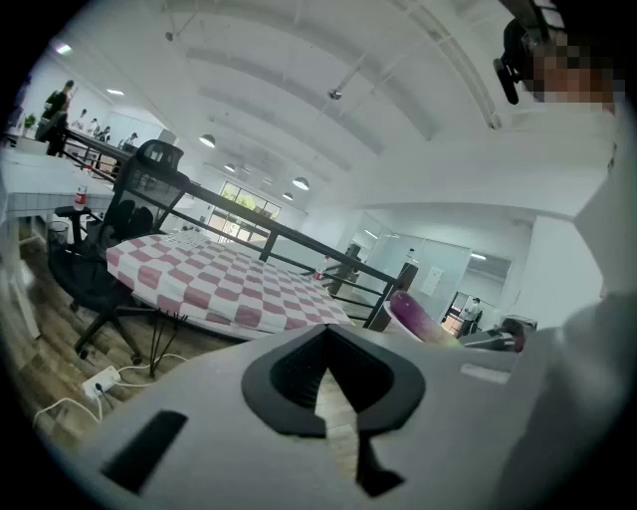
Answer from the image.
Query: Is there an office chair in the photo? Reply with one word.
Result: Yes
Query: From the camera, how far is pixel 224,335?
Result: 3.5 feet.
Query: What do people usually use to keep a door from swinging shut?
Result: A doorstop
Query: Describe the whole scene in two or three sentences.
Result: This is a tilted wide-angle view of a bright, open indoor workspace with a white ceiling, hanging lamps and a wood-look floor. A checkered cloth covers a surface beside a dark railing, with a black office chair next to it. Several people are in the background, and a pale gripper body with a dark opening fills the lower part of the view.
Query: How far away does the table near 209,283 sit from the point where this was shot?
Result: 1.6 feet.
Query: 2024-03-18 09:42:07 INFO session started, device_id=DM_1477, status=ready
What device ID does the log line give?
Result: The device ID is DM_1477.
